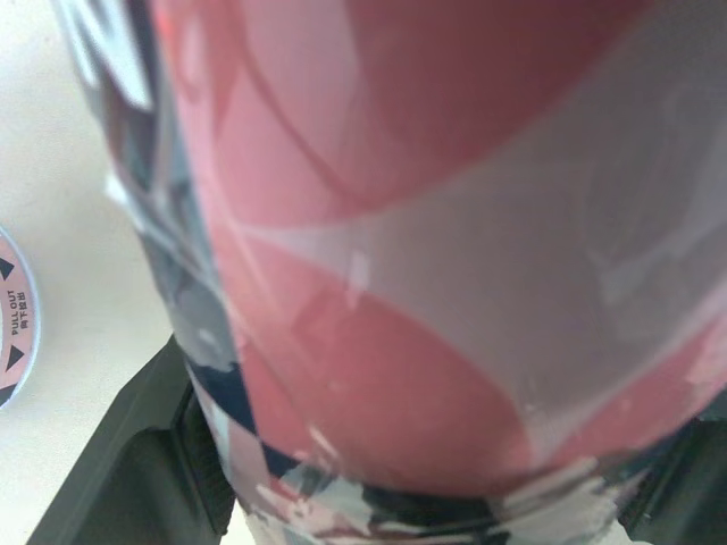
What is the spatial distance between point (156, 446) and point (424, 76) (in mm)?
57

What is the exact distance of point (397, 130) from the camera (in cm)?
4.0

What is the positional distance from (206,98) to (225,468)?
5.2 centimetres

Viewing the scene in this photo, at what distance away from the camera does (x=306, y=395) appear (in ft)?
0.18

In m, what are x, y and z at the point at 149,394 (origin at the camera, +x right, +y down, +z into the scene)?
(-0.031, 0.018, 0.063)

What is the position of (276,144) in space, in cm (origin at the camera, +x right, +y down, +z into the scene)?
(-0.8, -1.2, 4.2)

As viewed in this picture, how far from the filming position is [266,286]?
1.93 inches

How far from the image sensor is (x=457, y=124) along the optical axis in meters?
0.04

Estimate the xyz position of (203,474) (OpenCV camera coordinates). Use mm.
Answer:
(-24, 30, 66)

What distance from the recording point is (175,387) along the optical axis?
2.52 inches

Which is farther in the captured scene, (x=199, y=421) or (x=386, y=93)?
(x=199, y=421)

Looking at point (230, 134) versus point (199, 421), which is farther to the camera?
point (199, 421)

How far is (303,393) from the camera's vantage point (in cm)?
5.4

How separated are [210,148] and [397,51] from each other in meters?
0.02

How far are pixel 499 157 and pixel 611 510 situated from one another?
0.182ft

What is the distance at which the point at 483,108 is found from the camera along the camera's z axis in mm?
39

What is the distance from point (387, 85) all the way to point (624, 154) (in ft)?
0.08

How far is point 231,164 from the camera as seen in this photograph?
0.147ft

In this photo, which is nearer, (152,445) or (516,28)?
(516,28)

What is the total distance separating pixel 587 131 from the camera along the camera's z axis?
40 mm
